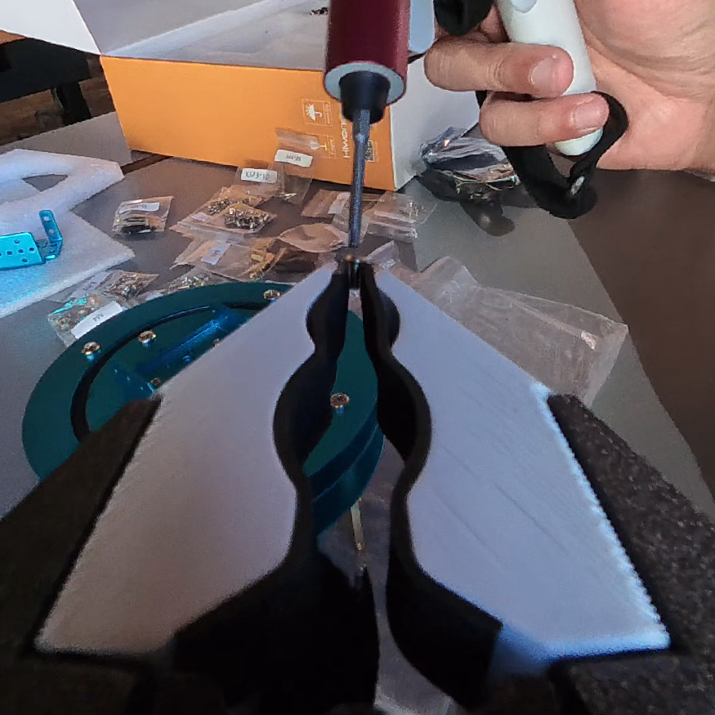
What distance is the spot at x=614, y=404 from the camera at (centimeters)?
Depth: 30.8 cm.

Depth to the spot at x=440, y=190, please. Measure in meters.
I'd say 0.482 m.

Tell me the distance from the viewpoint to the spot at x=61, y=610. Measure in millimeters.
It's about 68 mm away.

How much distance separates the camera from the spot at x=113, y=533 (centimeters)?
Estimated at 7.6 cm.

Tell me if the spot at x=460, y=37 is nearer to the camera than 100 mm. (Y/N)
N

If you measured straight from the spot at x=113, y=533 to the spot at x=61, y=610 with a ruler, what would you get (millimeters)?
10 mm or so.

